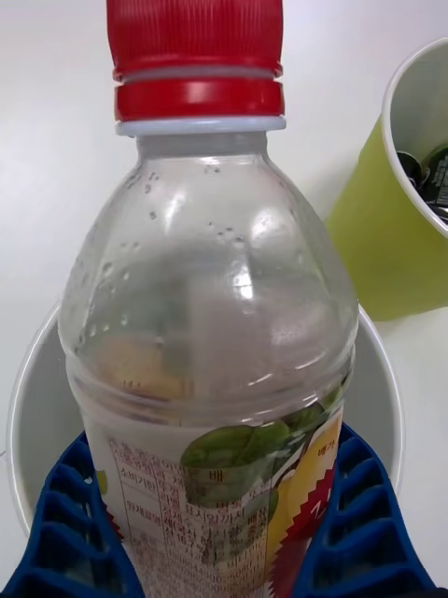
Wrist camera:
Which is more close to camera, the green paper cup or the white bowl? the white bowl
